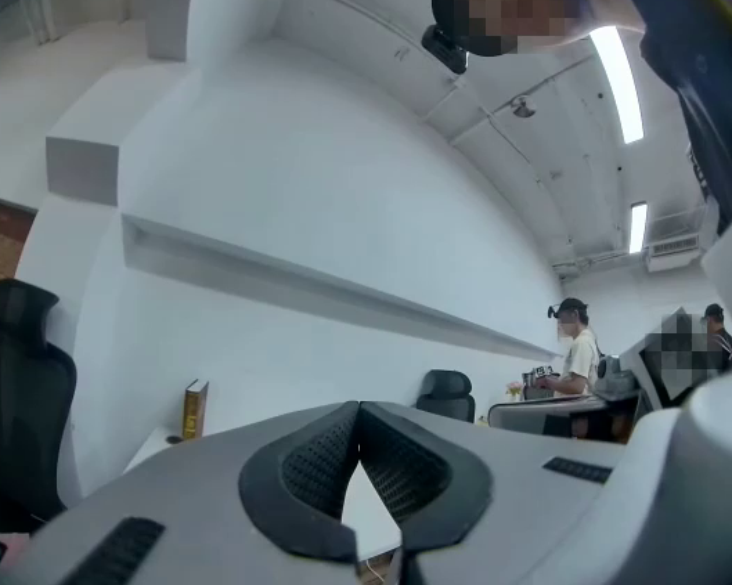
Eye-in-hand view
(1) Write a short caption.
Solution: A black-tipped gripper in a white room with office chairs and people working in the background.
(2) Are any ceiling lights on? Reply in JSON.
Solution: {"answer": true}
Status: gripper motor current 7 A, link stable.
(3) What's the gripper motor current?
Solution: 7 A
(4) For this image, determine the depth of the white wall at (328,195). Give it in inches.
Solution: 33.8 inches, roughly.
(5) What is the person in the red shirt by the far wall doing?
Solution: Their shirt is white or cream, not red; they're handling something in front of them.
